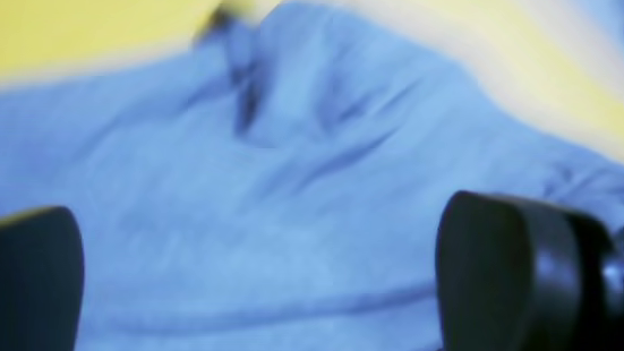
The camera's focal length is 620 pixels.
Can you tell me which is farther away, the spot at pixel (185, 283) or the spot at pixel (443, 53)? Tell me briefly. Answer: It's the spot at pixel (443, 53).
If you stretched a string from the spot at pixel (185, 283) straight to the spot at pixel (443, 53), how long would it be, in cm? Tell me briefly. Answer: Best guess: 32.4 cm.
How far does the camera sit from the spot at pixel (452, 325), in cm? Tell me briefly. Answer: Looks like 9.7 cm.
